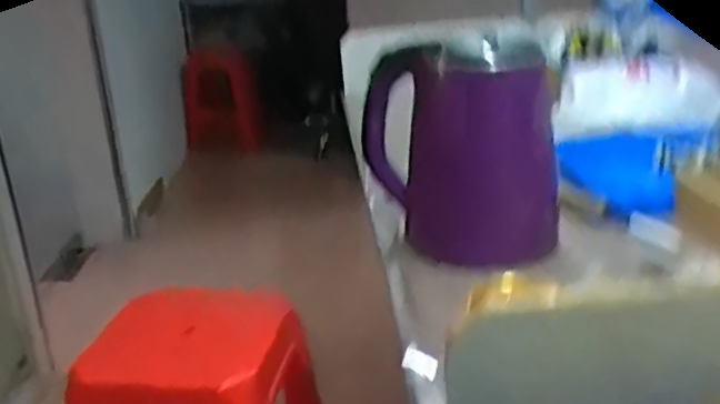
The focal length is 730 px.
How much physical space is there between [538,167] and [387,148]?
165 millimetres

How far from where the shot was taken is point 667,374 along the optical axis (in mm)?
462

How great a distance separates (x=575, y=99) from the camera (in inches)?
45.72

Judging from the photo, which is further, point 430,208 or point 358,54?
point 358,54

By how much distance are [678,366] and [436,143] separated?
1.201 feet

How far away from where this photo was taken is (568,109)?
116.2 centimetres

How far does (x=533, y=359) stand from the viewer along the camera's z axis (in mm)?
459

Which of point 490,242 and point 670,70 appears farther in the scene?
point 670,70

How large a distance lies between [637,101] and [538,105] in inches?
16.54

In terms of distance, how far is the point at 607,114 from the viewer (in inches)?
43.12

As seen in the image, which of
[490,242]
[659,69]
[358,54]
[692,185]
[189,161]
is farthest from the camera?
[189,161]

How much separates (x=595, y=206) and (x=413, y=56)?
27.2cm

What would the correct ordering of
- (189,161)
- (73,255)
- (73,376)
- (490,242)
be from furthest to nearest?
(189,161) > (73,255) > (73,376) > (490,242)

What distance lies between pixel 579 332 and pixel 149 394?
0.724 metres

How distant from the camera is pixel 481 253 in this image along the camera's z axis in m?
0.761

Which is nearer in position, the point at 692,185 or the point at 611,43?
the point at 692,185

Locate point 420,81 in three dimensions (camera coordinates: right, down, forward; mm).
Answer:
(63, -126, 765)

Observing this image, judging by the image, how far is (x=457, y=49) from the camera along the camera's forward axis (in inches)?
28.75

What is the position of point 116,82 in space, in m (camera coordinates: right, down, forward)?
(-0.854, -0.418, 2.562)

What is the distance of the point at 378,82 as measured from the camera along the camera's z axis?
78.0 cm

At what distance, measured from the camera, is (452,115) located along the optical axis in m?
0.751

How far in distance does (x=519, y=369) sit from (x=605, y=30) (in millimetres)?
1079

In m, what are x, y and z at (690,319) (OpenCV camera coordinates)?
(0.209, 0.074, 0.462)
